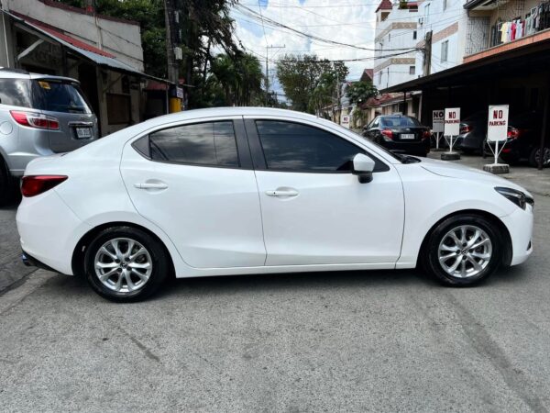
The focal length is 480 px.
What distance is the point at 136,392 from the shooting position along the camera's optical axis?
2785 mm

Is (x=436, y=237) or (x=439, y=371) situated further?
(x=436, y=237)

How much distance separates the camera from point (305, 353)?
319cm

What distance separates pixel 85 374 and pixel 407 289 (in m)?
2.69

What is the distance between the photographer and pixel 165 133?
412 centimetres

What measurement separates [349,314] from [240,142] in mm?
1674

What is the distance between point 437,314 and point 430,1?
33108 mm

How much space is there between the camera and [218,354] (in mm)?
3199

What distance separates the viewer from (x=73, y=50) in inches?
412

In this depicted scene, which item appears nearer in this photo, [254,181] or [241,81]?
[254,181]

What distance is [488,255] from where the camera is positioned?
167 inches

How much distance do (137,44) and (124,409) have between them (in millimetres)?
19954

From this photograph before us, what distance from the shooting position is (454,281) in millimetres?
4227

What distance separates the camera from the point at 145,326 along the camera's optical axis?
363cm

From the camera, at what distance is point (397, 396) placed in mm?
2717

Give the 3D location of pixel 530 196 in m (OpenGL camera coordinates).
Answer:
(2.37, 0.09, -4.46)

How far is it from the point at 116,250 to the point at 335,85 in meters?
65.7

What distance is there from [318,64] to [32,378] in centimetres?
7084

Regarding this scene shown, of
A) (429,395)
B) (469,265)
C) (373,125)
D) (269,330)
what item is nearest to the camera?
(429,395)

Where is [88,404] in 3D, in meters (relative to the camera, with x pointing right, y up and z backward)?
(-1.04, -1.10, -2.68)

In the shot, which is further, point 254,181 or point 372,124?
point 372,124

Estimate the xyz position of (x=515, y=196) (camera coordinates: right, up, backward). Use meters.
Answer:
(2.13, 0.09, -4.27)

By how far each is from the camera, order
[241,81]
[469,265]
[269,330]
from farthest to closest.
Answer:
1. [241,81]
2. [469,265]
3. [269,330]
